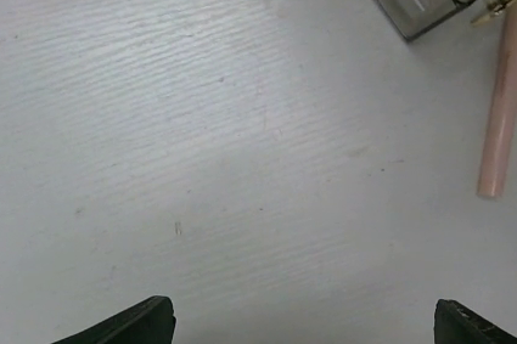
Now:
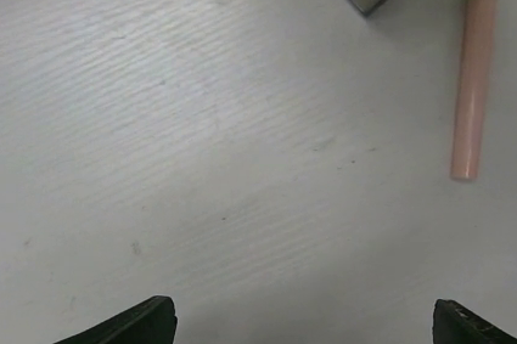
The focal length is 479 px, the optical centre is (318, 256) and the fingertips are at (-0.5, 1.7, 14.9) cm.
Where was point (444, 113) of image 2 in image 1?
[469, 136]
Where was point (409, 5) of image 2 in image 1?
[449, 36]
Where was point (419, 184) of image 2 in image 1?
[443, 197]
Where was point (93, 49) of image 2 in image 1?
[162, 43]
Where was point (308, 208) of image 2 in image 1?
[337, 208]
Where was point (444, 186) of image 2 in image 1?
[467, 202]
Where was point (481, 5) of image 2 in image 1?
[514, 44]
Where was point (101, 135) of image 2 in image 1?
[157, 121]
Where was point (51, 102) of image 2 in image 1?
[116, 87]
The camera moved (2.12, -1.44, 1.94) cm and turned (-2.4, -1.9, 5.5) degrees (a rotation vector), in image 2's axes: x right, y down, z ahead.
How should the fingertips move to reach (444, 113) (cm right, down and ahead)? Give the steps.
In image 1: (469, 136)
Lens distortion: small
With the camera's turn undone = (469, 136) rotated by (2.4, 1.9, -5.5) degrees = (475, 98)
Shift in x = 475 - 444 = 31 px
Pixels from centre = 475 - 318 = 157 px
Depth = (focal length · move right - pixels from centre · move ahead) / shift = (479 · 2.12 - 157 · 1.94) / 31 = (1015.48 - 304.58) / 31 = 710.9 / 31 = 22.9 cm
Right of the camera = (x - centre x) · depth / focal length = (444 - 318) · 22.9 / 479 = 6.0 cm
Down from the camera = (y - centre y) · depth / focal length = (113 - 256) · 22.9 / 479 = -6.8 cm
From the fingertips = (right, down, depth) - fingertips = (6.0, -6.8, 22.9) - (-0.5, 1.7, 14.9) = (6.5, -8.5, 8.0) cm
Between the fingers? no
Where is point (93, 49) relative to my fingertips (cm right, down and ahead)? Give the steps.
In image 1: (162, 43)
Lens distortion: small
With the camera's turn undone = (162, 43) rotated by (2.4, 1.9, -5.5) degrees = (156, 36)
Shift in x = 156 - 93 = 63 px
Pixels from centre = 156 - 318 = -162 px
Depth = (focal length · move right - pixels from centre · move ahead) / shift = (479 · 2.12 - (-162) · 1.94) / 63 = (1015.48 - (-314.28)) / 63 = 1329.76 / 63 = 21.1 cm
Right of the camera = (x - centre x) · depth / focal length = (93 - 318) · 21.1 / 479 = -9.9 cm
Down from the camera = (y - centre y) · depth / focal length = (49 - 256) · 21.1 / 479 = -9.1 cm
From the fingertips = (right, down, depth) - fingertips = (-9.9, -9.1, 21.1) - (-0.5, 1.7, 14.9) = (-9.4, -10.8, 6.2) cm
Between the fingers? no
